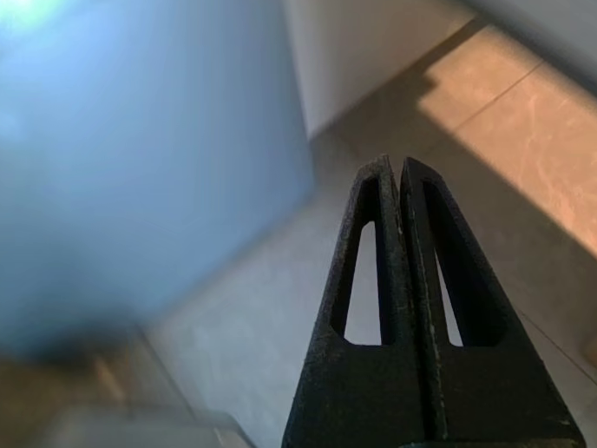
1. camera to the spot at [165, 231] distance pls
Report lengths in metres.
About 0.968 metres.
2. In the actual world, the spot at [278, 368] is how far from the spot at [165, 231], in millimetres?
Around 375 millimetres.
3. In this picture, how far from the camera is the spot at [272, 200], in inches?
44.3 inches, roughly.
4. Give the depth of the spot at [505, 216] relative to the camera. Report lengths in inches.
Roughly 48.2 inches from the viewpoint.
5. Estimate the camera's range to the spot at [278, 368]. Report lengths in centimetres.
Maybe 114.2 centimetres.
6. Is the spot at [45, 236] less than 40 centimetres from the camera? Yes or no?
no
